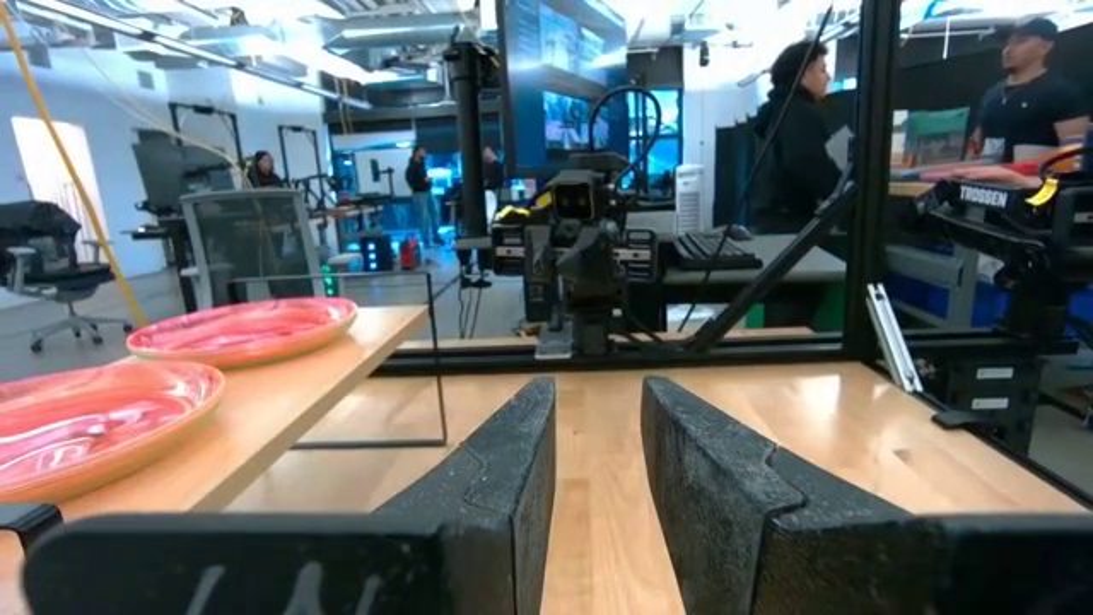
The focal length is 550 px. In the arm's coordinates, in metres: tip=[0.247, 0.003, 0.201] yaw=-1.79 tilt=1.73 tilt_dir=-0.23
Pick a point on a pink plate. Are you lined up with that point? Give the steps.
Pink plate: pixel (236, 347)
Spot straight below the gripper: below the picture
Offset right in the picture ≈ -0.225 m
Offset up in the picture ≈ 0.253 m
Picture right, in the arm's axes = (cos(yaw), sin(yaw)) = (cos(-1.79), sin(-1.79)) = (-0.217, -0.976)
Picture up, in the arm's axes = (-sin(yaw), cos(yaw)) = (0.976, -0.217)
Move = offset right × picture right + offset up × picture up = -0.225 × (-0.217, -0.976) + 0.253 × (0.976, -0.217) = (0.296, 0.165) m
New position = tip + move = (0.247, 0.003) + (0.296, 0.165) = (0.543, 0.168) m
Distance to move = √(0.296² + 0.165²) = 0.339 m
Lined up (within 0.02 m)? 0.339 ≥ 0.02, so no
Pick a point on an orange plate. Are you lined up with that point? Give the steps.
Orange plate: pixel (93, 421)
Spot straight below the gripper: below the picture
Offset right in the picture ≈ -0.259 m
Offset up in the picture ≈ 0.170 m
Picture right, in the arm's axes = (cos(yaw), sin(yaw)) = (cos(-1.79), sin(-1.79)) = (-0.217, -0.976)
Picture up, in the arm's axes = (-sin(yaw), cos(yaw)) = (0.976, -0.217)
Move = offset right × picture right + offset up × picture up = -0.259 × (-0.217, -0.976) + 0.170 × (0.976, -0.217) = (0.222, 0.216) m
New position = tip + move = (0.247, 0.003) + (0.222, 0.216) = (0.469, 0.219) m
Distance to move = √(0.222² + 0.216²) = 0.310 m
Lined up (within 0.02 m)? 0.310 ≥ 0.02, so no
